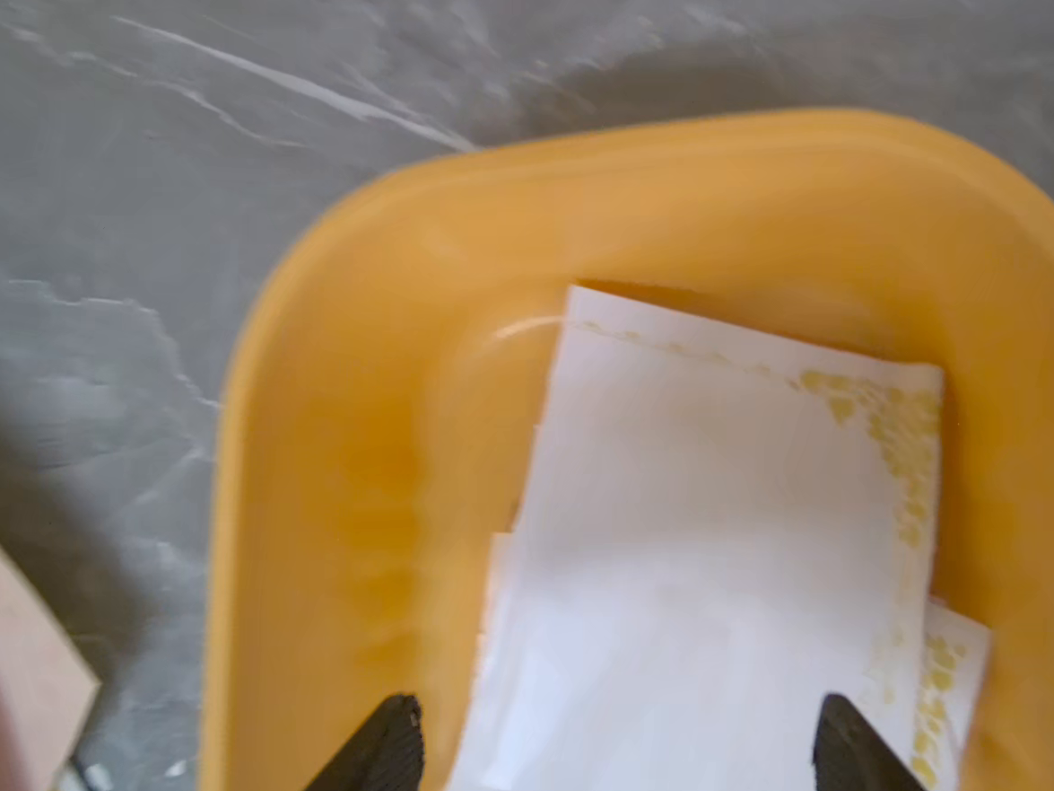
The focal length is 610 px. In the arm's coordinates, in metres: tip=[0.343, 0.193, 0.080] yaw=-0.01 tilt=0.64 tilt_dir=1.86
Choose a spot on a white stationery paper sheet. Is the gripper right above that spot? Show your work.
White stationery paper sheet: pixel (687, 674)
Going straight down, the gripper lands at: (652, 647)
Offset right in the image ~ 0.008 m
Offset up in the image ~ -0.006 m
Image right, in the arm's axes = (cos(yaw), sin(yaw)) = (cos(-0.01), sin(-0.01)) = (1.000, -0.010)
Image up, in the arm's axes = (-sin(yaw), cos(yaw)) = (0.010, 1.000)
Move = offset right * image right + offset up * image up = 0.008 * (1.000, -0.010) + (-0.006) * (0.010, 1.000) = (0.008, -0.006) m
New position = tip + move = (0.343, 0.193) + (0.008, -0.006) = (0.351, 0.187) m
Distance to move = sqrt(0.008**2 + (-0.006)**2) = 0.010 m
Lined up (within 0.02 m)? 0.010 < 0.02, so yes
